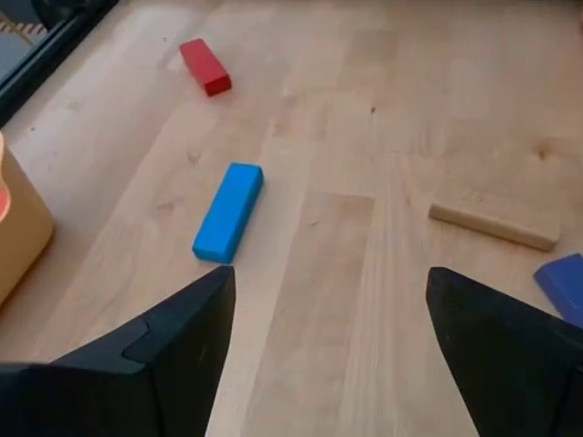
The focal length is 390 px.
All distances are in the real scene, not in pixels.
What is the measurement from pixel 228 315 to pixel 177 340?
0.103 ft

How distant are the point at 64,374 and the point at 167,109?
0.352 m

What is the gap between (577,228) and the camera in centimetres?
24.7

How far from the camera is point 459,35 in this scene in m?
0.379

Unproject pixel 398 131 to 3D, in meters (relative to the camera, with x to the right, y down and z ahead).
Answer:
(0.086, -0.069, 0.313)

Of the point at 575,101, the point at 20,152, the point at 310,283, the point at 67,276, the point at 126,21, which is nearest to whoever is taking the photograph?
the point at 310,283

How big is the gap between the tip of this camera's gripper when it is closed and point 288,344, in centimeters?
12.8

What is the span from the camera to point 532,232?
0.236 metres

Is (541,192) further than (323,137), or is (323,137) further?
(323,137)

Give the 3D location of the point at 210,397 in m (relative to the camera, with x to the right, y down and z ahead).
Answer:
(-0.018, 0.040, 0.087)

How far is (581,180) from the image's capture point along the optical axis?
26.8cm

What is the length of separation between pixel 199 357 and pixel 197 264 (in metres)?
0.189

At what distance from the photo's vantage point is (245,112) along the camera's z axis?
0.346 m

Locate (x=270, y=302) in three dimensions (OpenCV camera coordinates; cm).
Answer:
(-1.3, 5.2, 24.1)

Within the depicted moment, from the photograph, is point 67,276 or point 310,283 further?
point 67,276

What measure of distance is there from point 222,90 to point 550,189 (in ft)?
0.912

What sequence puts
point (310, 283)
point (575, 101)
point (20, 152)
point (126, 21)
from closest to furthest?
point (310, 283), point (575, 101), point (20, 152), point (126, 21)

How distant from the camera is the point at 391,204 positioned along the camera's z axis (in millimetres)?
274

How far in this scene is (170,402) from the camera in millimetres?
65

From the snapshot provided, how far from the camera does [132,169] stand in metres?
0.320

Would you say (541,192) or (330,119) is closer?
(541,192)

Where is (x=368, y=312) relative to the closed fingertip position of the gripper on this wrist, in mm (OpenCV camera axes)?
(34, 35, 121)

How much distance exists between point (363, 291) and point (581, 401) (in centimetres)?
18.3

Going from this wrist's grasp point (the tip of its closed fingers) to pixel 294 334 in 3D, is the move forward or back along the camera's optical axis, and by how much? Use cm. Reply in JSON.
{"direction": "forward", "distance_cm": 11.9}

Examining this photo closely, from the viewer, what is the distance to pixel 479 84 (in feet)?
1.100

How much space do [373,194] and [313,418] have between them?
0.151 metres

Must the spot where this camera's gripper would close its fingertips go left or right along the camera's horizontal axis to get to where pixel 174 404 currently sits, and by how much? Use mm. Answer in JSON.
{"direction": "left", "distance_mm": 31}
